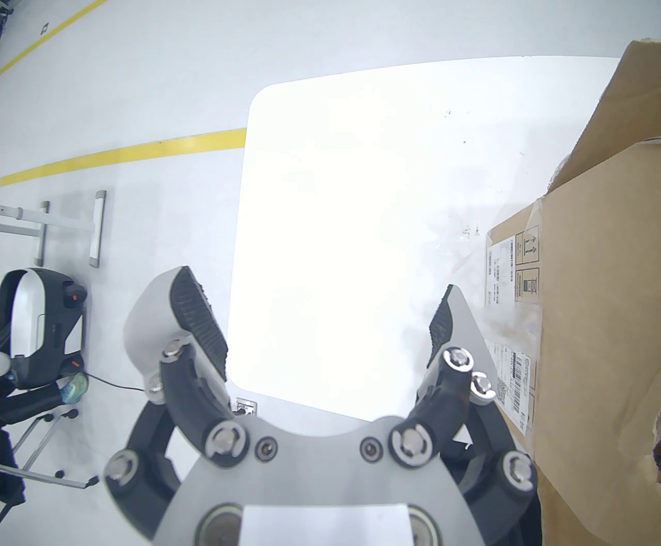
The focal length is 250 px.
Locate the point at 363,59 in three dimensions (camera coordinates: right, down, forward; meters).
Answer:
(0.186, -0.974, 1.066)

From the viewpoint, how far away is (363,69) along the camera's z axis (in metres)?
1.06

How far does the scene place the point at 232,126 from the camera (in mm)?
1238

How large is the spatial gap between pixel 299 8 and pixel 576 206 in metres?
1.69

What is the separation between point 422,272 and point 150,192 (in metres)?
1.58

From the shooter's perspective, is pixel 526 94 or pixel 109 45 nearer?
pixel 526 94

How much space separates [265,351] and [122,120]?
1.91 m

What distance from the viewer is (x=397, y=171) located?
396 mm

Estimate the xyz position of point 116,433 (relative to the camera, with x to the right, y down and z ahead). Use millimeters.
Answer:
(-1224, 937, 1375)

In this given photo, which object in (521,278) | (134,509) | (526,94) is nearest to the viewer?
(134,509)

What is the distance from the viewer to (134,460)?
0.07 metres

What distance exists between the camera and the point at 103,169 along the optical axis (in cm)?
149.0

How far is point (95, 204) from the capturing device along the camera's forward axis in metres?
1.46

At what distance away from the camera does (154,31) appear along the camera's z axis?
1442 millimetres

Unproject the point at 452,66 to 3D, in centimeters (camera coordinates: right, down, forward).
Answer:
(20.9, -33.5, 37.3)

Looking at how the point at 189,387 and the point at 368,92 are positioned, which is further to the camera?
the point at 368,92

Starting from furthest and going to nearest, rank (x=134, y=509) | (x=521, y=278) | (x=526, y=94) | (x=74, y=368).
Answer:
(x=74, y=368), (x=526, y=94), (x=521, y=278), (x=134, y=509)

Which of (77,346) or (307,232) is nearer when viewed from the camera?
(307,232)

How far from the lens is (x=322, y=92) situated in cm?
43.5

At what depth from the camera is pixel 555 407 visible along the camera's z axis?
17.8 cm

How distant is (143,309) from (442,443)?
10.6cm

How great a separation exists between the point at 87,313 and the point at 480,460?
2.09 metres

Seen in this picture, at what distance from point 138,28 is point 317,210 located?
7.433ft
